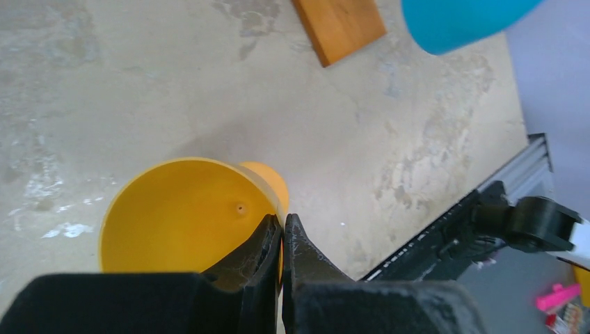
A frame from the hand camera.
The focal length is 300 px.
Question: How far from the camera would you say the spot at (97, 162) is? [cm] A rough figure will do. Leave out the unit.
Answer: 31

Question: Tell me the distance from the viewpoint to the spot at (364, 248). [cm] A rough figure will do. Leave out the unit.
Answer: 47

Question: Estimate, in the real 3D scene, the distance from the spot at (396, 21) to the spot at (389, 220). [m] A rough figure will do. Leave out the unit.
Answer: 0.33

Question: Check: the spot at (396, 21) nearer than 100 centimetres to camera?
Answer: yes

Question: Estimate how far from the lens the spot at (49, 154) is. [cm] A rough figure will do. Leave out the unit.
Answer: 29

